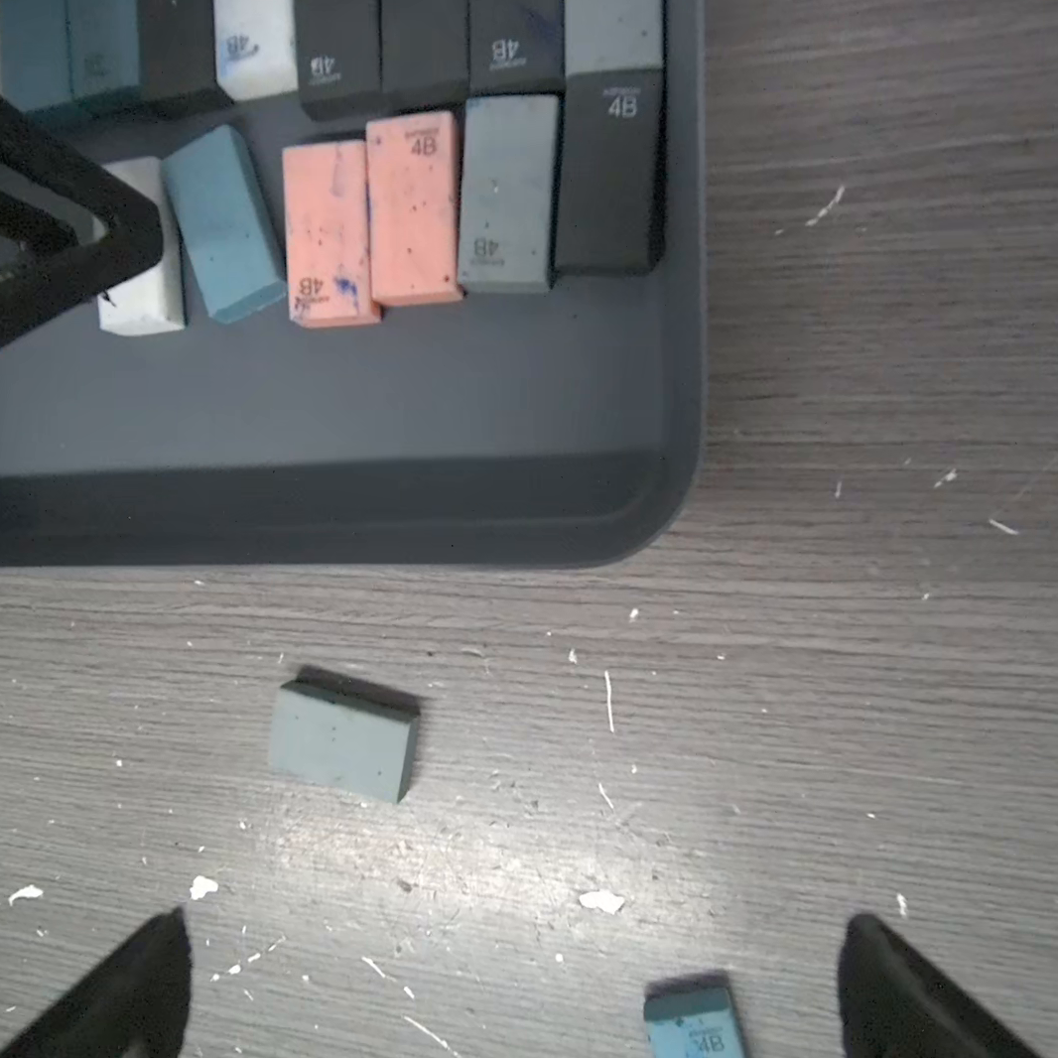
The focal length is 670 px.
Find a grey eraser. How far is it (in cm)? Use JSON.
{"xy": [345, 736], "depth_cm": 20.6}
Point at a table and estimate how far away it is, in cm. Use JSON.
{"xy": [1052, 687], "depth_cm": 16.9}
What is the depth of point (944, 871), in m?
0.178
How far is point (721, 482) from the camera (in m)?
0.184
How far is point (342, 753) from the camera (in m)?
0.206
